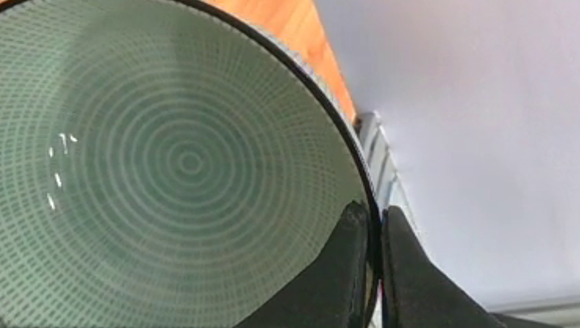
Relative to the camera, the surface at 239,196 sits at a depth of 170 millimetres.
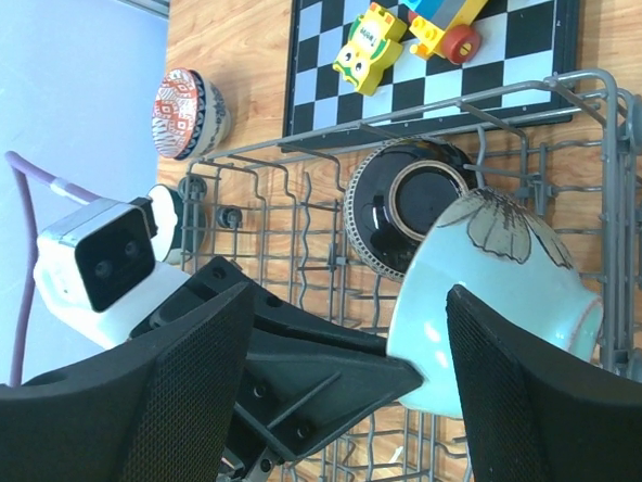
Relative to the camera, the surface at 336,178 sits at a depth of 466 millimetres.
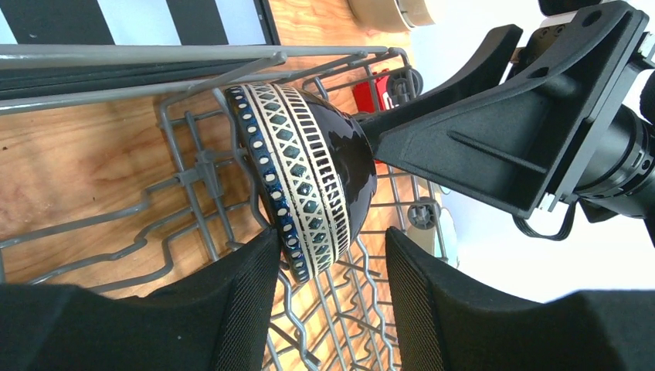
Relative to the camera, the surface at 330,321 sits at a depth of 307 millimetres.
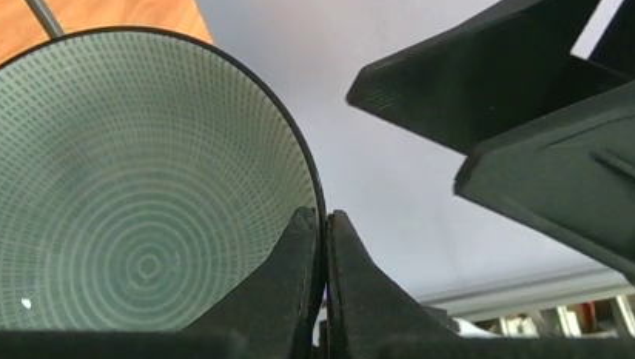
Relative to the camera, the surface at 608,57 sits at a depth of 229 millimetres.
